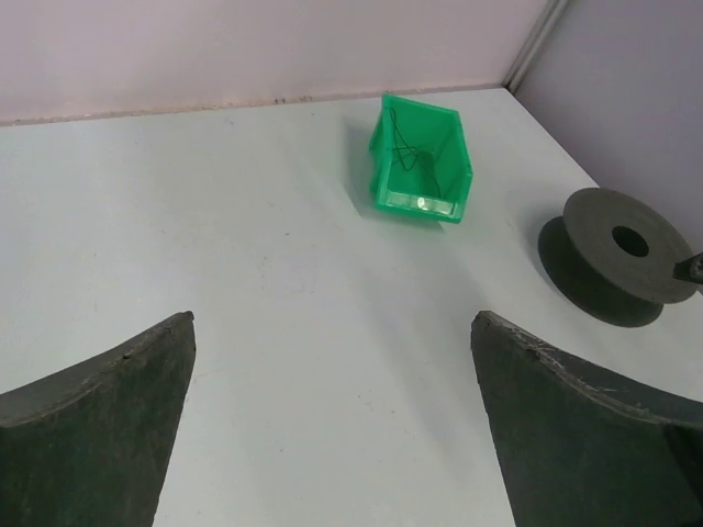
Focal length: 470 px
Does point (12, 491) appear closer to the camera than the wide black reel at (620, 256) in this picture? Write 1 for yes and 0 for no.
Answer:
1
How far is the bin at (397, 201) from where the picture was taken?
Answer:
61.9 centimetres
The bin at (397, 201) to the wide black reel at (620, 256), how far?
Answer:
30.6 centimetres
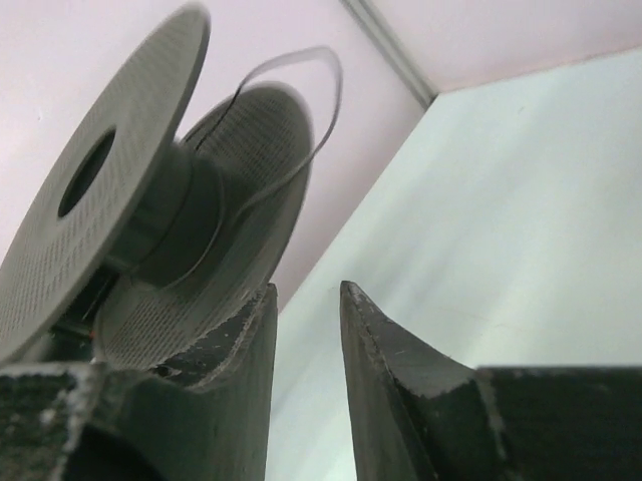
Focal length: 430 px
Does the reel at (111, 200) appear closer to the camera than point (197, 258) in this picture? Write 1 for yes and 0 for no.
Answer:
1
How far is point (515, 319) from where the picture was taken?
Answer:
41.4 centimetres
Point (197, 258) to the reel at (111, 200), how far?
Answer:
6.1 centimetres
